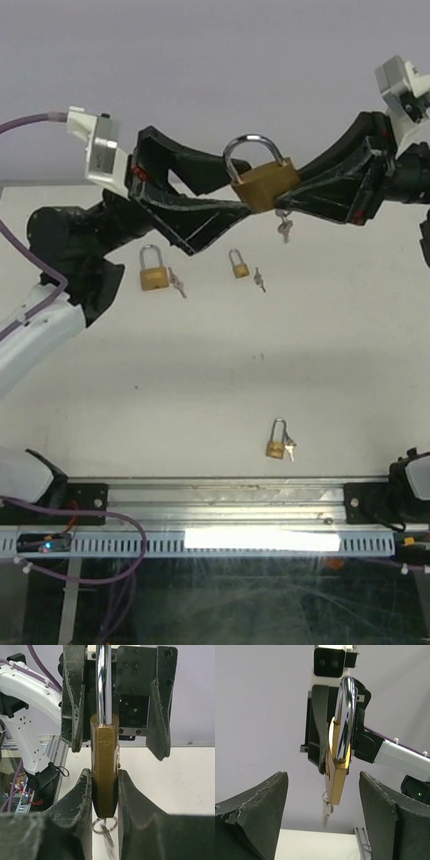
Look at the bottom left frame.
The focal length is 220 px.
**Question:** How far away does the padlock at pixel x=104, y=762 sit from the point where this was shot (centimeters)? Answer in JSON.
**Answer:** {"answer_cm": 12}

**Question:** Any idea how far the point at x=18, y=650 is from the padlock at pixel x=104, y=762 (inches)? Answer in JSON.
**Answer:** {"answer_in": 30}

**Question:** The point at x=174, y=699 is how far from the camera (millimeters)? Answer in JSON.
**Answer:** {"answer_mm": 856}

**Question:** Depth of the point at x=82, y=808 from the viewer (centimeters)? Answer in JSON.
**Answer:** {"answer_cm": 8}

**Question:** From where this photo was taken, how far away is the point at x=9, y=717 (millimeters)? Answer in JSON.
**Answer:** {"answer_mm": 507}

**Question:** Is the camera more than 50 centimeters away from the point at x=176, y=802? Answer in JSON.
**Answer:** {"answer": true}

